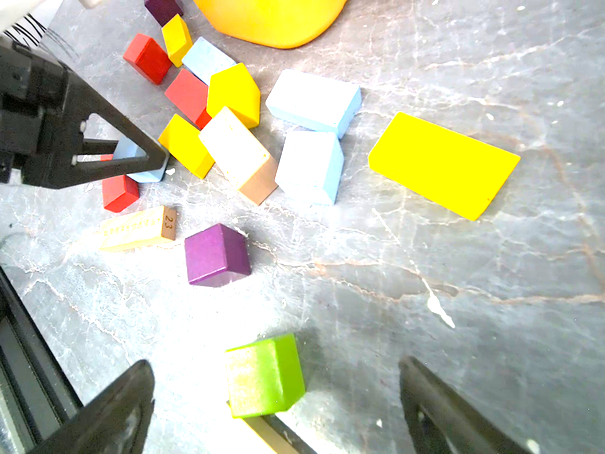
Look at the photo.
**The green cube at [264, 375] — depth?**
Roughly 12.1cm

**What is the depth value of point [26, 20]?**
Roughly 42.4cm

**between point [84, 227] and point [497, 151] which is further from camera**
Point [84, 227]

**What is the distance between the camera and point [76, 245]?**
Roughly 23.5cm

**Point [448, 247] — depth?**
Roughly 14.0cm

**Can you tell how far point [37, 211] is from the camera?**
Roughly 27.4cm

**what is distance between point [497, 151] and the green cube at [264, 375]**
Roughly 14.8cm

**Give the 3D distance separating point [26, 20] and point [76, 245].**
Roughly 52.1cm

